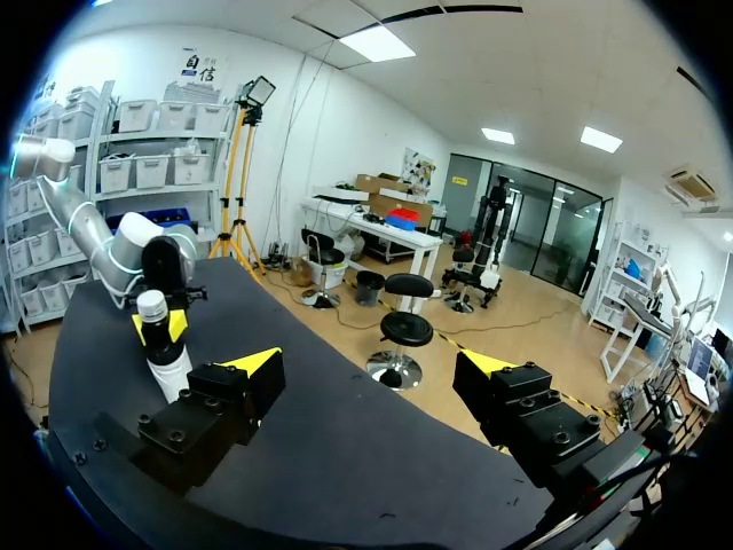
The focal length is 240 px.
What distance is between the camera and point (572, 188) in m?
3.216

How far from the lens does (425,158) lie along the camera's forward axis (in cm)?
400.3

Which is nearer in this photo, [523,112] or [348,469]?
[348,469]

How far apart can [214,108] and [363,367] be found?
2130 millimetres

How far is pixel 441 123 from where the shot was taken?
346.4 centimetres

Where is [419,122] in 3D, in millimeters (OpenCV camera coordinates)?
(798, -2632, 3502)

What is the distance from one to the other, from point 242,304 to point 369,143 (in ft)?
10.002

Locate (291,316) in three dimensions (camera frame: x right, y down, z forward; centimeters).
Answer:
(-20.0, 10.2, 56.1)

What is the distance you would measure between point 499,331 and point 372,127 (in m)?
2.965

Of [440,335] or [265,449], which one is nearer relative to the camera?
[265,449]

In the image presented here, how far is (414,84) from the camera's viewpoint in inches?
90.00

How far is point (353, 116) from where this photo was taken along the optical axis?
2.565 m

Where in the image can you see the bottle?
(170, 350)

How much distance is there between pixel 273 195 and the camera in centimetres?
229.0

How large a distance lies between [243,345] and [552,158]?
4892 millimetres

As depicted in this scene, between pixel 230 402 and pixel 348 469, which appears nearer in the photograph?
pixel 230 402

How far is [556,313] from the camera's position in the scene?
2716 millimetres

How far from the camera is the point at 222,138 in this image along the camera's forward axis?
145.1cm
